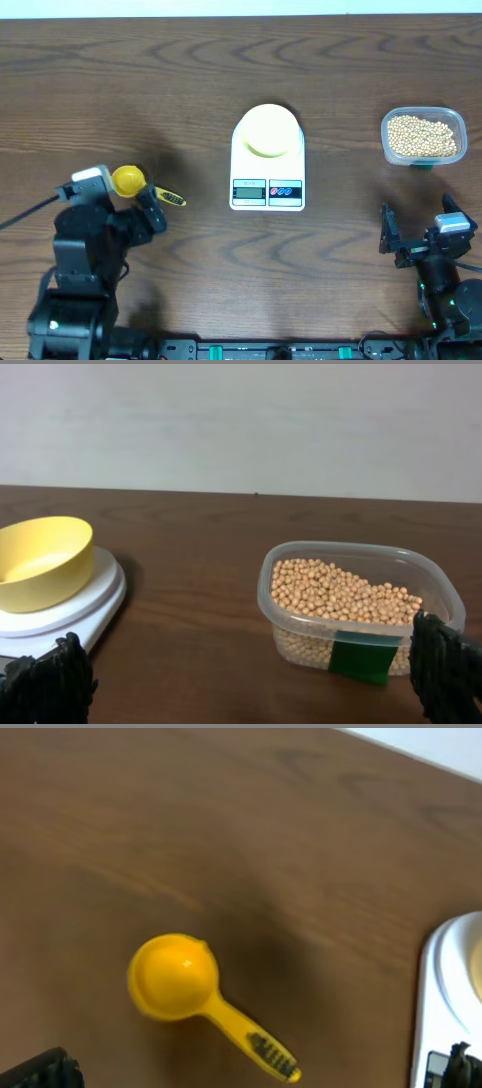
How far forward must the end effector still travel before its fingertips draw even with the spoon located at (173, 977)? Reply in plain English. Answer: Looking down the gripper's axis, the fingertips are behind the spoon located at (173, 977) by 194 millimetres.
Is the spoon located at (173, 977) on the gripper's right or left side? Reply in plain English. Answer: The spoon located at (173, 977) is positioned to the gripper's left.
